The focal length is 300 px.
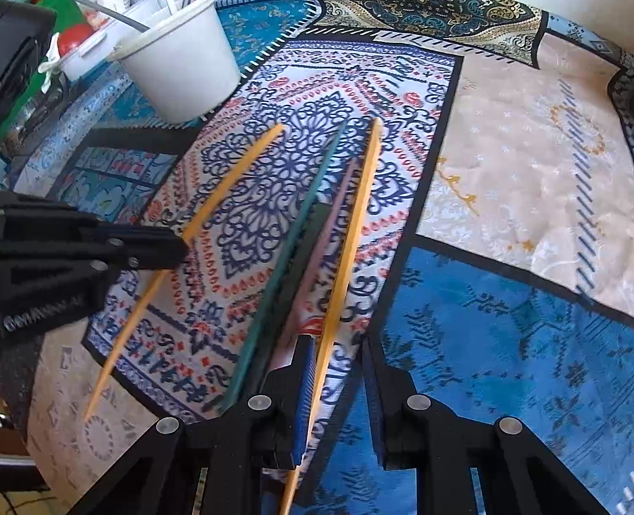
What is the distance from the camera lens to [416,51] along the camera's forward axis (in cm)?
20.9

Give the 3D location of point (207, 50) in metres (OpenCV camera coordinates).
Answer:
(-0.085, -0.156, 0.178)

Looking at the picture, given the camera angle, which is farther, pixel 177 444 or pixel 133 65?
pixel 133 65

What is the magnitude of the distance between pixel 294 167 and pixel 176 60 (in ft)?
0.42

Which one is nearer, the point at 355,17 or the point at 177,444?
the point at 177,444

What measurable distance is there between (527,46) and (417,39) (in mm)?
121

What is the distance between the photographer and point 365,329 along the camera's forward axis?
0.13m

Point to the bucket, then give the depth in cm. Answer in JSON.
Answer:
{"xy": [185, 66], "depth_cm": 17.6}

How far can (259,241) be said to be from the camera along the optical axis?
0.515 feet

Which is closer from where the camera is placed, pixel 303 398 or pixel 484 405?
pixel 303 398

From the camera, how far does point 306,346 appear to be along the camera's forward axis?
0.339ft

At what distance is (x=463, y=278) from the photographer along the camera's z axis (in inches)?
5.04

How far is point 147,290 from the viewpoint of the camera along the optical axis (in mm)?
160

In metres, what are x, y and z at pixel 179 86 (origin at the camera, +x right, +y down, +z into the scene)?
(-0.108, -0.132, 0.188)

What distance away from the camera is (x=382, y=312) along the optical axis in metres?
0.13

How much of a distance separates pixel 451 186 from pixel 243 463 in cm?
15.5

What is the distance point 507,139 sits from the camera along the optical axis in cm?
15.5

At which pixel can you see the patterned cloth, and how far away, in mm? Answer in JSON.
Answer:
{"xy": [517, 183], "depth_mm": 142}

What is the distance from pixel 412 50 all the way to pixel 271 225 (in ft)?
0.67
